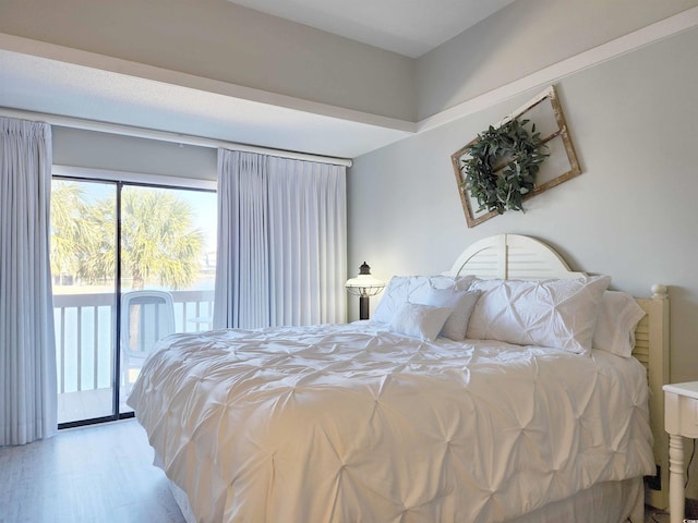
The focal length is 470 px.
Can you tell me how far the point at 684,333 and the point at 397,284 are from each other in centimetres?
183

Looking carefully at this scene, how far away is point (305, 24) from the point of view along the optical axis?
3.43 meters

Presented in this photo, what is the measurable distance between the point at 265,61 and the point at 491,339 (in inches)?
94.3

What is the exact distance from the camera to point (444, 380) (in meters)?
1.76

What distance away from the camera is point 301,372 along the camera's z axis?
73.9 inches

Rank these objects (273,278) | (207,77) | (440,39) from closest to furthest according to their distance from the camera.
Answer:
(207,77)
(440,39)
(273,278)

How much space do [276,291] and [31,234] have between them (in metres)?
1.98

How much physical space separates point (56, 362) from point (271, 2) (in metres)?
3.04

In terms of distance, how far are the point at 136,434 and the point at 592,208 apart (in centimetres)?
348

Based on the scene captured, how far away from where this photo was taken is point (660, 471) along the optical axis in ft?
7.63

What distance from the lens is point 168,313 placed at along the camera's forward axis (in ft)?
13.7

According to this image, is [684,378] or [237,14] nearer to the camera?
[684,378]

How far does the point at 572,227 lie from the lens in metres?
2.80

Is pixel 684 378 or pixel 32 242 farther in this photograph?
pixel 32 242

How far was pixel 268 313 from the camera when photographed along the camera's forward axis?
14.4 feet

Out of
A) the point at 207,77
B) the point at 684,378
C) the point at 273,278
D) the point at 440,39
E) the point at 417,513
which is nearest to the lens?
the point at 417,513

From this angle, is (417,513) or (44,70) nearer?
(417,513)

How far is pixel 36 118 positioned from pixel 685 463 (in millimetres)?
4503

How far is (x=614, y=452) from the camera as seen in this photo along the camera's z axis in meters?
2.03

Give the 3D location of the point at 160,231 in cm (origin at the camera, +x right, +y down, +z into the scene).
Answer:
(-167, -27, 416)

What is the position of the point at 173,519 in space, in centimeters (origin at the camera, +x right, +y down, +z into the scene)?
(-85, 126, 228)

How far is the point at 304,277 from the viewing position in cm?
461

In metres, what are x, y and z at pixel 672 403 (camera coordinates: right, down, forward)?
(1.32, 0.58, 1.92)
